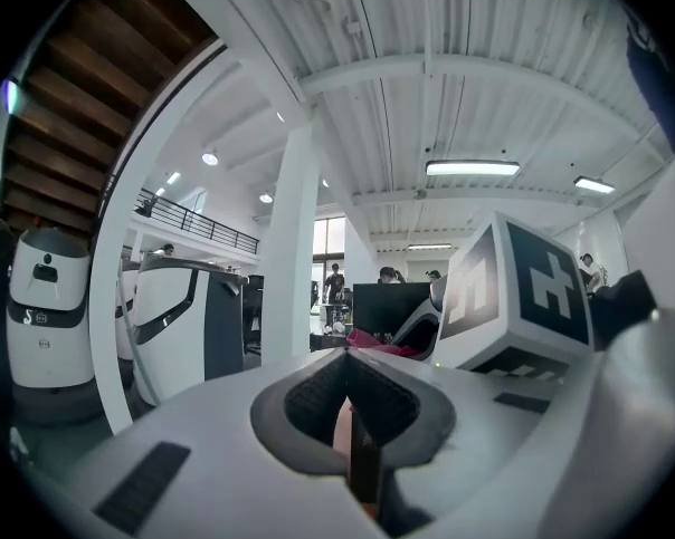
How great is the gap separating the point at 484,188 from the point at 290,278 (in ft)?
10.35

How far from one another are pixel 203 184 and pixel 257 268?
162.92 inches

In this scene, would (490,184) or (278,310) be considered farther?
(490,184)

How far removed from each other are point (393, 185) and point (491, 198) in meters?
1.63

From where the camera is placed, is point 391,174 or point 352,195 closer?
point 391,174

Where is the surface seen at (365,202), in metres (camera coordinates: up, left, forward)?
(1.107, -0.466, 2.652)

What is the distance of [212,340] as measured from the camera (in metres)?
0.86

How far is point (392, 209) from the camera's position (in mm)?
3144

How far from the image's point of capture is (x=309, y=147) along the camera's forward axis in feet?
3.77

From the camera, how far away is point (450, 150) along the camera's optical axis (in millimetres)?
1538

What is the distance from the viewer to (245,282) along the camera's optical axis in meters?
1.16

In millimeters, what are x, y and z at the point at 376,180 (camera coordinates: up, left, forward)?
(1345, -573, 2325)

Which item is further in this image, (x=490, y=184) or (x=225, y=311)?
(x=490, y=184)

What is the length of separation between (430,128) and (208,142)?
20.168ft

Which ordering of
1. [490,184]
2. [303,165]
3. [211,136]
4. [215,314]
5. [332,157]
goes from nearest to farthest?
[215,314] → [303,165] → [332,157] → [490,184] → [211,136]

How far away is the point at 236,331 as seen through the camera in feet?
3.37

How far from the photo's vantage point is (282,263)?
3.374ft

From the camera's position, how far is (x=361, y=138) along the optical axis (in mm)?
1609

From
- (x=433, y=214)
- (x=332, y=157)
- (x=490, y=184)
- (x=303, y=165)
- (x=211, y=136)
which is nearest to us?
(x=303, y=165)

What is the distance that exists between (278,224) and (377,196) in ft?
6.66

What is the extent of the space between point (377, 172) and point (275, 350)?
240.9cm

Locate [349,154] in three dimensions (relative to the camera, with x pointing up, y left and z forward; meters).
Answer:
(1.434, -0.138, 1.859)

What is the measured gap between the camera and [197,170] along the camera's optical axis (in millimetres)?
4502
